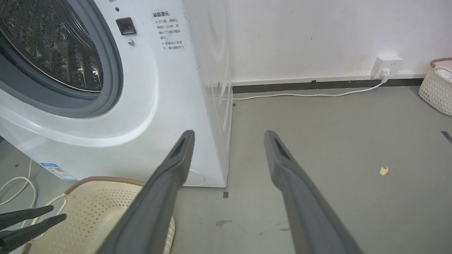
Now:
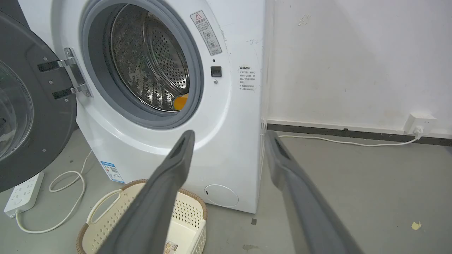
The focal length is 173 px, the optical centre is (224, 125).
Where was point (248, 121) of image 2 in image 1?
[188, 92]
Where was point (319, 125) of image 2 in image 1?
[286, 81]
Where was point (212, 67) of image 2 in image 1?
[118, 21]
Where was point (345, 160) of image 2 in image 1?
[314, 114]
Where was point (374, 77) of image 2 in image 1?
[341, 19]
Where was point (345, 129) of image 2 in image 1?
[313, 81]
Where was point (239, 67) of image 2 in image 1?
[153, 15]
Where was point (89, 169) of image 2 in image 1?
[37, 171]
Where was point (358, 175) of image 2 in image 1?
[327, 128]
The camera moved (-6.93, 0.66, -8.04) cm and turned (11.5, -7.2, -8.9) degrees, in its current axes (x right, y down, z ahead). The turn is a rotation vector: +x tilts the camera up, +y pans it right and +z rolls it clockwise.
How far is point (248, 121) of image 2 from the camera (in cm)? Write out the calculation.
Same point in image 1: (188, 92)
Lens distortion: small
Corrected for the turn = (188, 92) rotated by (-11.5, 7.2, 8.9) degrees = (213, 124)
Shift in x = 213 - 248 = -35 px
Pixels from centre = 213 - 224 = -11 px
Depth = (focal length * move right - pixels from centre * move ahead) / shift = (173 * (-6.93) - (-11) * (-8.04)) / (-35) = (-1198.89 - 88.44) / (-35) = -1287.33 / (-35) = 36.8 cm
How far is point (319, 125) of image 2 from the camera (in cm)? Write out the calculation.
Same point in image 1: (286, 81)
Lens distortion: small
Corrected for the turn = (286, 81) rotated by (-11.5, 7.2, 8.9) degrees = (314, 127)
Shift in x = 314 - 319 = -5 px, too small to triangulate
Depth by eye ~ 87.2 cm
